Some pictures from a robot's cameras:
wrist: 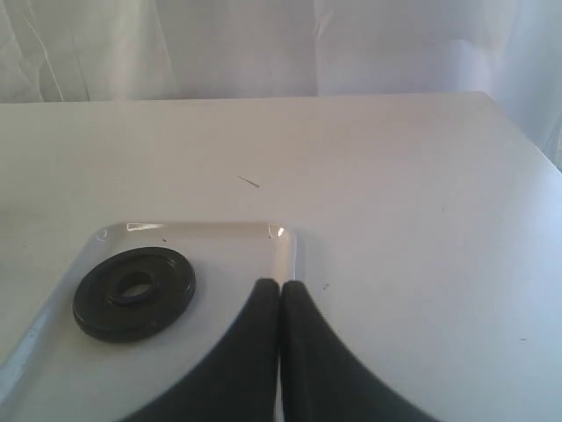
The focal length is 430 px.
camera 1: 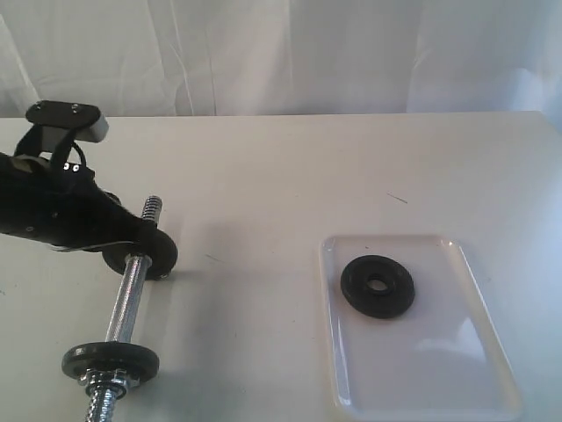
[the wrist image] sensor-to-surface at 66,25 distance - 67.9 cm
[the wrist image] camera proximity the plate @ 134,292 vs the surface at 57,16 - the plate @ 134,292
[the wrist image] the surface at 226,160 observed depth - 54.4 cm
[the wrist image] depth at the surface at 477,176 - 47.3 cm
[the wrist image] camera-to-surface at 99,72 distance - 71.9 cm
